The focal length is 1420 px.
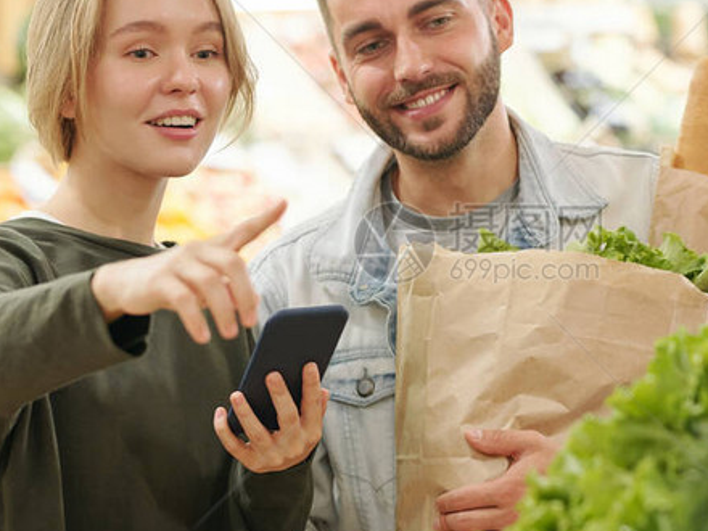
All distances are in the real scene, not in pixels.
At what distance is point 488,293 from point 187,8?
51 cm

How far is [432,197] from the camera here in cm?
202

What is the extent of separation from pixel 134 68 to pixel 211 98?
100 millimetres

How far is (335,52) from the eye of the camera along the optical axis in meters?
2.04

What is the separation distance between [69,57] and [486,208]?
63 centimetres

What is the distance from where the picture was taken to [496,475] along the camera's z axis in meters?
1.58

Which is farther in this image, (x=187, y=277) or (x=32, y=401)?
(x=32, y=401)

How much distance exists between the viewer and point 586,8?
5.62 meters

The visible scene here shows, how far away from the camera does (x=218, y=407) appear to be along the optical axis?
1.73 m

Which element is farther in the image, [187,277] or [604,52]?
[604,52]

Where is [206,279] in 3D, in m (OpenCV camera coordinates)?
(-0.12, 0.01, 1.22)

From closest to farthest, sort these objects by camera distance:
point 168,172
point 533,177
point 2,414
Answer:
1. point 2,414
2. point 168,172
3. point 533,177

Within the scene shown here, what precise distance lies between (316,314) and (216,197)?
3178 mm

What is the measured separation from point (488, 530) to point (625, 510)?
1.98 feet

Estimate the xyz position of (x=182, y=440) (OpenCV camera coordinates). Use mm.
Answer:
(-202, 207, 1715)

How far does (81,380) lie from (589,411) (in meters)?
0.58

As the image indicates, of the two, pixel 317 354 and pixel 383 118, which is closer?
pixel 317 354

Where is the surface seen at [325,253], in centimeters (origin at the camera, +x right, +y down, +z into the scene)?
(-4, -2, 201)

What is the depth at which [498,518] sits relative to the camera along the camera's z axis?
5.08ft

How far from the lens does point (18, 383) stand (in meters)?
1.38

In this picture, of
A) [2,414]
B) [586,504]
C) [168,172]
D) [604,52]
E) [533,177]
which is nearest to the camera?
[586,504]

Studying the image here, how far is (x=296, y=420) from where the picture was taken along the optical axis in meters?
1.61

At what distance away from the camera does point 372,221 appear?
2.04 m
